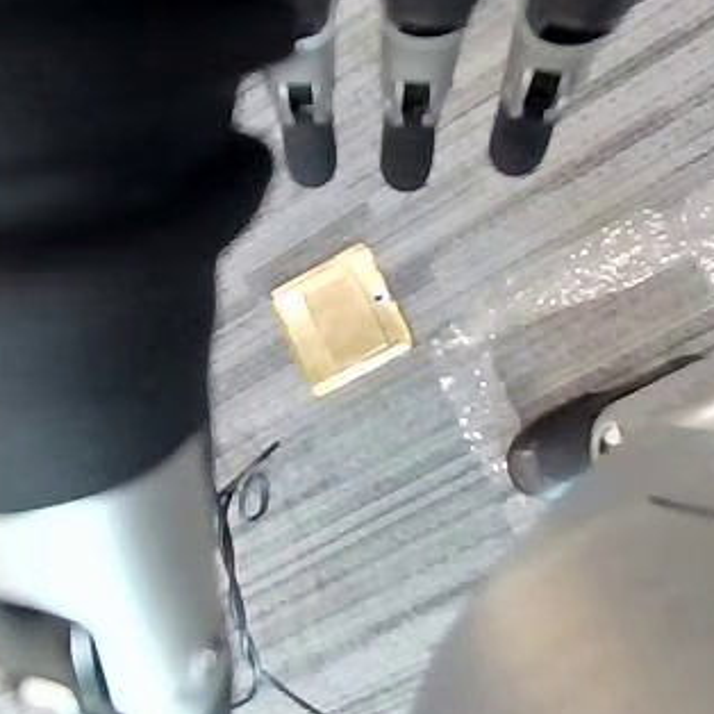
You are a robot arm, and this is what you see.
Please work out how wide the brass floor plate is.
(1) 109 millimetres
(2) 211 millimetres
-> 1
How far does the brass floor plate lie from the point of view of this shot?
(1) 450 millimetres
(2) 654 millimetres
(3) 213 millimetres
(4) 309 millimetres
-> 2
